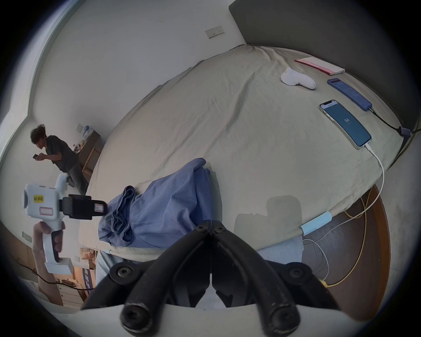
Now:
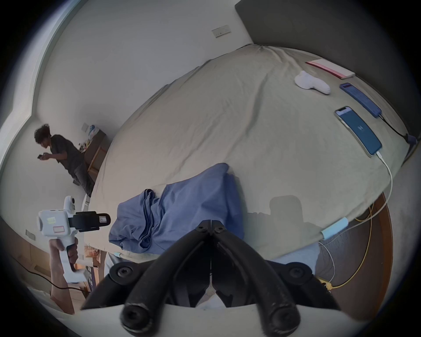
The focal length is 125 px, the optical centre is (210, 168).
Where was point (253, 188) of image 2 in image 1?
[229, 182]
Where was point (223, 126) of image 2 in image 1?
[206, 124]
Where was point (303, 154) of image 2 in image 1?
[282, 148]
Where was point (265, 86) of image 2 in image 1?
[250, 84]
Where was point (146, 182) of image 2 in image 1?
[133, 179]
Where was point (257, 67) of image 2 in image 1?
[245, 66]
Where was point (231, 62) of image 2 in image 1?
[222, 62]
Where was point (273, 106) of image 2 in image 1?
[255, 102]
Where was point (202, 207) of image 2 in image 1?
[173, 198]
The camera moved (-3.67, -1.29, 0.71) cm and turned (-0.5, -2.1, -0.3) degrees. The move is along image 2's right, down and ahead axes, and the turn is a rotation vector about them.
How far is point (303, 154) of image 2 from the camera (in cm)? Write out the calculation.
In image 1: (282, 148)
Lens distortion: too large to triangulate
Depth by eye ≈ 20.1 cm
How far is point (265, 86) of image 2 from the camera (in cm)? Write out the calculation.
In image 1: (250, 84)
Lens distortion: too large to triangulate
Depth by eye ≈ 35.7 cm
